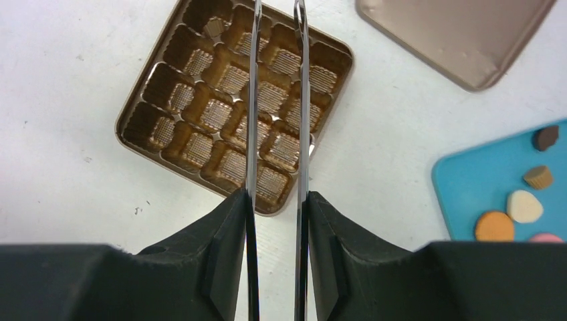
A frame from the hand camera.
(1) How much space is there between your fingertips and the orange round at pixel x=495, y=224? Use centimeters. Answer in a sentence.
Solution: Distance from the claw tips to the orange round at pixel x=495, y=224 is estimated at 29.1 centimeters.
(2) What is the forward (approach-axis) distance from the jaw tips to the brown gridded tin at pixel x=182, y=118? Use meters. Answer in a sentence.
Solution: The remaining forward travel before the fingers are even with the brown gridded tin at pixel x=182, y=118 is 0.157 meters.
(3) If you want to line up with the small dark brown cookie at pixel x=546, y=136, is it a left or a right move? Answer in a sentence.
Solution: For alignment with the small dark brown cookie at pixel x=546, y=136, the direction of travel is right.
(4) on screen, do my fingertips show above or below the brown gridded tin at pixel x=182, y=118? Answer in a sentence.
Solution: In the image, the fingertips are below the brown gridded tin at pixel x=182, y=118.
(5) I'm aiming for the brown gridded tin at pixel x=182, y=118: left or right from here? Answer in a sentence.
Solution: To center on the brown gridded tin at pixel x=182, y=118, the arm must translate left.
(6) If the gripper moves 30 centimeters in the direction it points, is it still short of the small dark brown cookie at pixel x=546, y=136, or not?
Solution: No.
